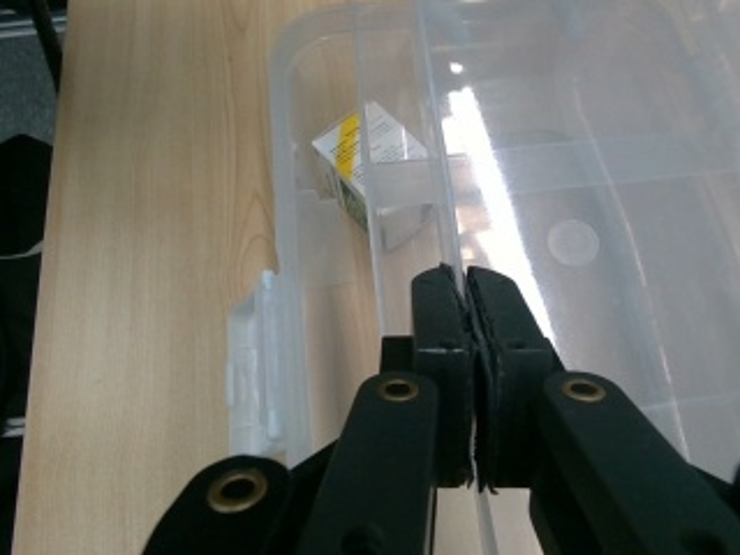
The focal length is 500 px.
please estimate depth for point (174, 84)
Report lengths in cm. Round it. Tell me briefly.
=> Point (174, 84) lies at roughly 36cm from the camera.
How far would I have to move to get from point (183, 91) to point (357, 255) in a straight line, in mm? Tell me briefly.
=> The estimated distance from point (357, 255) to point (183, 91) is 174mm.
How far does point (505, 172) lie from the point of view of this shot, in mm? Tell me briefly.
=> Along the camera's viewing axis, point (505, 172) is 217mm out.
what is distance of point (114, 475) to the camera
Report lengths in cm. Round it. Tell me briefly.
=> From where the picture was taken, point (114, 475) is about 26cm away.
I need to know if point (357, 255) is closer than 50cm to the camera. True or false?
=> true
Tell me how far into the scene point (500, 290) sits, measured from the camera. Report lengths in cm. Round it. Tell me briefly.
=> Point (500, 290) is at a depth of 10cm.
